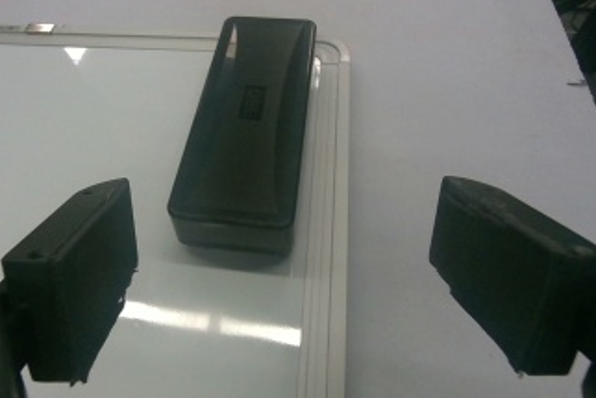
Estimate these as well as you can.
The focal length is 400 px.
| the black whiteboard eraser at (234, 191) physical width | 2 in. |
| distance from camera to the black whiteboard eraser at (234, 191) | 6 in. |
